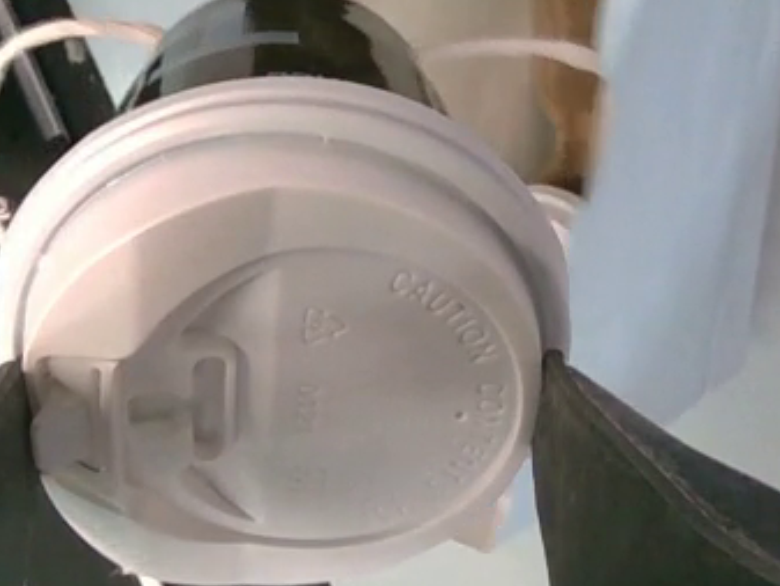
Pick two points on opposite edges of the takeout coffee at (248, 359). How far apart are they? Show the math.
Actual size: about 8.3 cm
Endpoints: (78, 530), (473, 135)
Size in the image = sqrt((473 - 78)^2 + (530 - 135)^2) = 559 px
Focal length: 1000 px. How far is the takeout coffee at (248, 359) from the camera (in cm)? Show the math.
Depth = focal length * actual size / size in the image = 1000 * 8.3 / 559 = 14.8 cm
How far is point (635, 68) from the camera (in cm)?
27.6
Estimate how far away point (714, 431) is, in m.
0.538
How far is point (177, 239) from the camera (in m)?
0.130
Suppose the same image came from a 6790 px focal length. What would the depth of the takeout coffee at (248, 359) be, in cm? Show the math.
Depth = focal length * actual size / size in the image = 6790 * 8.3 / 559 = 100.8 cm
